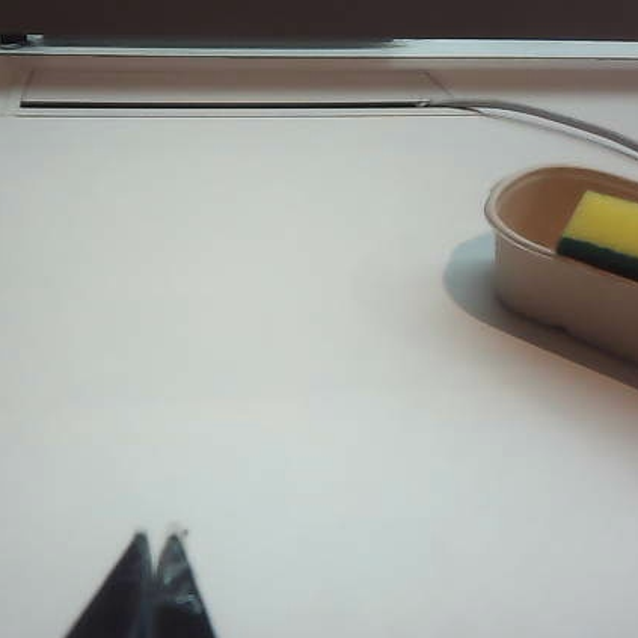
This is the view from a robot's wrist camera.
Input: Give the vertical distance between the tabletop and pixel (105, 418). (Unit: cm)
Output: About 0.0cm
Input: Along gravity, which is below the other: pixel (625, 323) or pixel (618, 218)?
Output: Pixel (625, 323)
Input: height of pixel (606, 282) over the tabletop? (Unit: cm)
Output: About 4.5cm
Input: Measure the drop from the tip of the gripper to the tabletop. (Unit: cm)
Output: About 12.8cm
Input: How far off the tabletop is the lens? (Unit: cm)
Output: About 21.4cm
